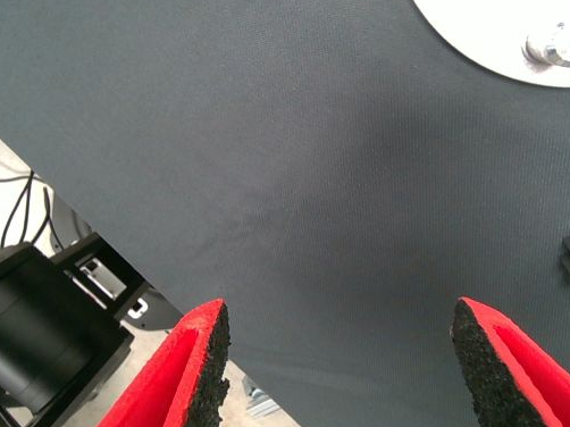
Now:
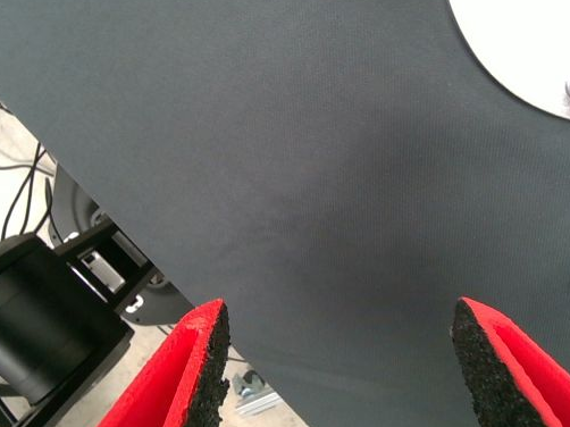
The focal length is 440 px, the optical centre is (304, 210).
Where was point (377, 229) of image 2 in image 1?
[353, 220]
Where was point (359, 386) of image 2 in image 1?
[347, 382]
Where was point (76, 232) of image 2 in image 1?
[77, 240]
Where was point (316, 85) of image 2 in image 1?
[280, 75]
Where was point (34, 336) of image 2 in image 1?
[32, 345]
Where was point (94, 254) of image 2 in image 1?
[96, 262]
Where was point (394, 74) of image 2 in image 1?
[358, 58]
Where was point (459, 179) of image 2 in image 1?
[433, 164]
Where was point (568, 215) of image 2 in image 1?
[548, 196]
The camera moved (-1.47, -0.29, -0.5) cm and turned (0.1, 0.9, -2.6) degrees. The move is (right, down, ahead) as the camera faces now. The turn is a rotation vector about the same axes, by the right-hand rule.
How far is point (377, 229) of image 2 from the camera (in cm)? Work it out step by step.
Match in image 1: (353, 220)
Lens distortion: small
With the camera's turn undone = (353, 220) rotated by (-0.1, -0.9, 2.6) degrees = (345, 223)
Shift in x = 345 - 377 = -32 px
Pixels from centre = 345 - 304 = 41 px
Depth = (focal length * move right - pixels from centre * move ahead) / shift = (440 * (-1.47) - 41 * (-0.5)) / (-32) = (-646.8 - (-20.5)) / (-32) = -626.3 / (-32) = 19.6 cm
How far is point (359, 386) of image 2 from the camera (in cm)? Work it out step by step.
Match in image 1: (347, 382)
Lens distortion: small
With the camera's turn undone = (347, 382) rotated by (-0.1, -0.9, 2.6) degrees = (332, 384)
Shift in x = 332 - 359 = -27 px
Pixels from centre = 332 - 304 = 28 px
Depth = (focal length * move right - pixels from centre * move ahead) / shift = (440 * (-1.47) - 28 * (-0.5)) / (-27) = (-646.8 - (-14)) / (-27) = -632.8 / (-27) = 23.4 cm
